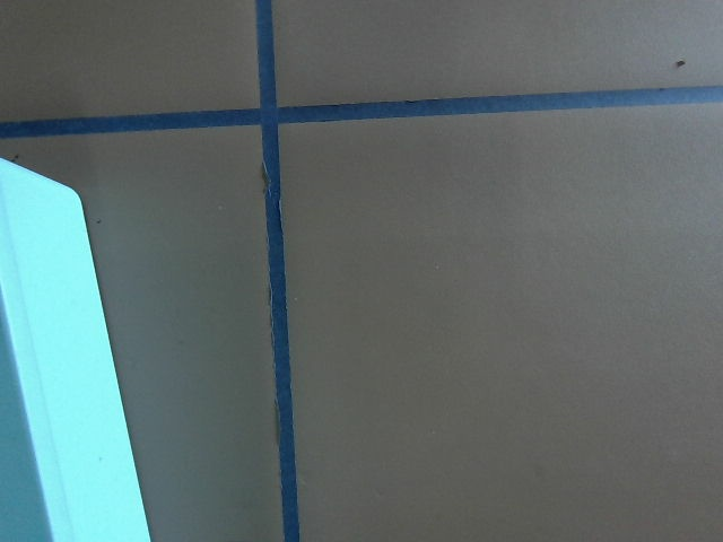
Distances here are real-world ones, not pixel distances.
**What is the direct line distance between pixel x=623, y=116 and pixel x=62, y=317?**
0.343 m.

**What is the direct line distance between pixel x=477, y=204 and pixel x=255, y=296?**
0.149 m.

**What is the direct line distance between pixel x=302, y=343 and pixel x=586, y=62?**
0.249 m.

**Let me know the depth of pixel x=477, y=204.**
0.326 m.

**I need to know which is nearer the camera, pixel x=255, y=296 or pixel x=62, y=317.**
Pixel x=62, y=317.

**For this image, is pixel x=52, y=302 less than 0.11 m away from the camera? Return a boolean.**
False

